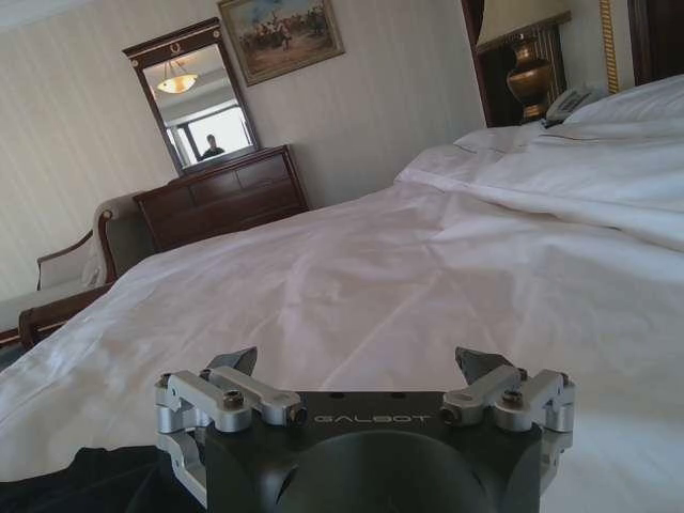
Of the surface at (397, 217) and the surface at (573, 78), the one sitting further away is the surface at (573, 78).
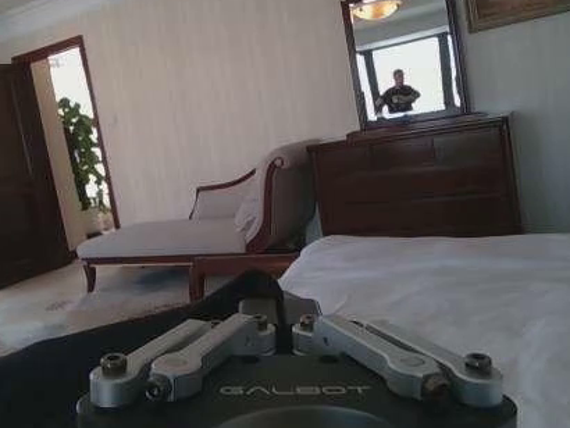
Of the surface at (569, 216) and the surface at (160, 18), the one sitting further away is the surface at (160, 18).
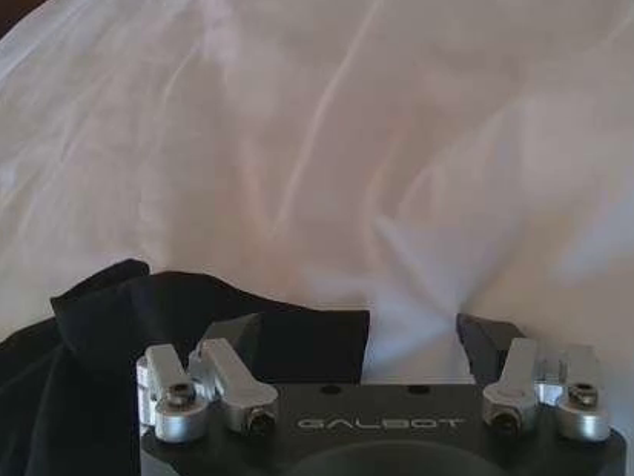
Of the surface at (313, 52) and the surface at (515, 89), the one sitting further away is the surface at (313, 52).
